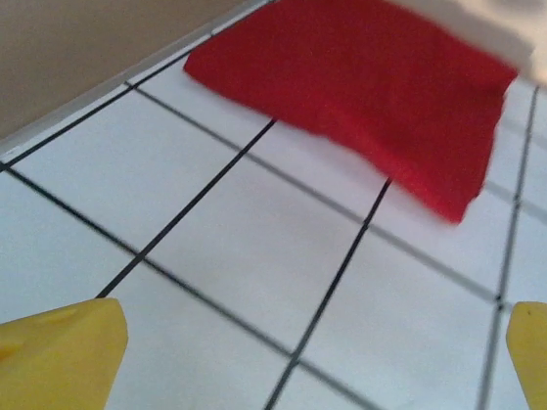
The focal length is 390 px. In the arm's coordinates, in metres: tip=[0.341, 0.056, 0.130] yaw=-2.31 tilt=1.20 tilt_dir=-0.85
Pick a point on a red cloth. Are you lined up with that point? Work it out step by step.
Red cloth: at (338, 62)
Going straight down, the gripper lands: below the picture
Offset right in the picture ≈ 0.042 m
Offset up in the picture ≈ 0.255 m
Picture right, in the arm's axes = (cos(yaw), sin(yaw)) = (cos(-2.31), sin(-2.31)) = (-0.674, -0.739)
Picture up, in the arm's axes = (-sin(yaw), cos(yaw)) = (0.739, -0.674)
Move = offset right · picture right + offset up · picture up = 0.042 · (-0.674, -0.739) + 0.255 · (0.739, -0.674) = (0.160, -0.203) m
Goal = tip + move = (0.341, 0.056) + (0.160, -0.203) = (0.501, -0.147) m
Length of the move = √(0.160² + (-0.203)²) = 0.258 m
Lined up (within 0.02 m)? 0.258 ≥ 0.02, so no
